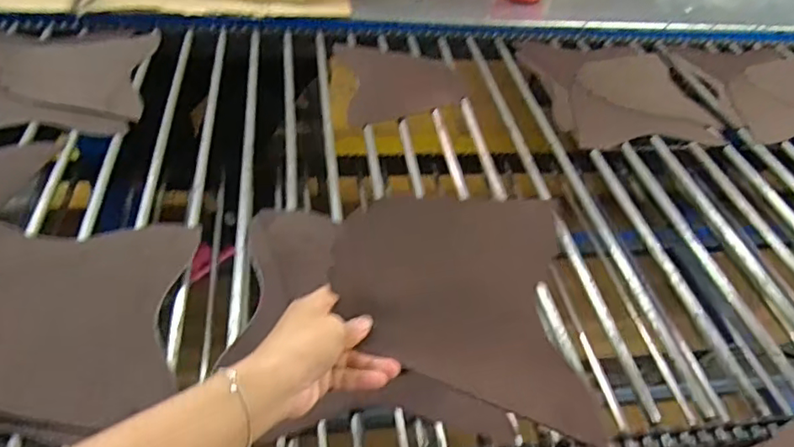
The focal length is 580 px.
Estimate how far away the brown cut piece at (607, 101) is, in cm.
101.5
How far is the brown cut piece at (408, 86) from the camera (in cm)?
98.2
